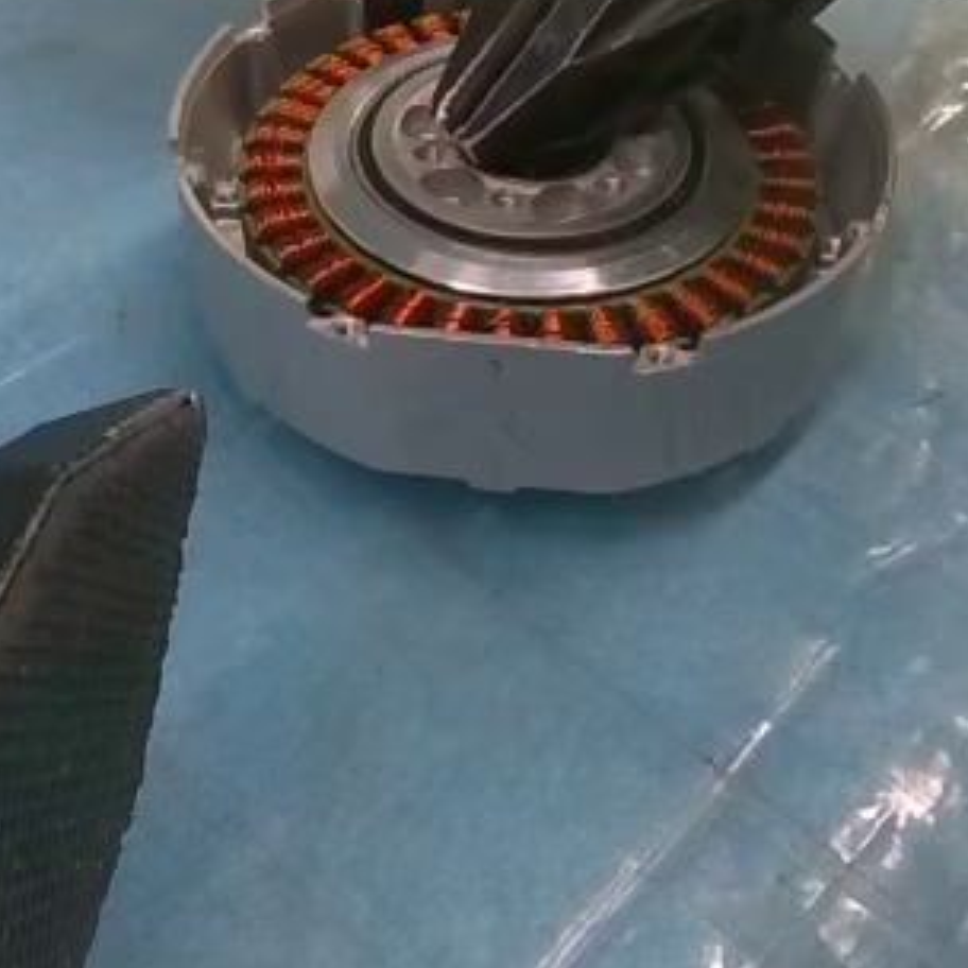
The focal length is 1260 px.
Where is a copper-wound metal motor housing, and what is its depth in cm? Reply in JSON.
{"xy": [616, 326], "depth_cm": 14.5}
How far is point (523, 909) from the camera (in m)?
0.127
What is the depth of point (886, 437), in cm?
17.6
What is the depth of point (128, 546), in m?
0.088
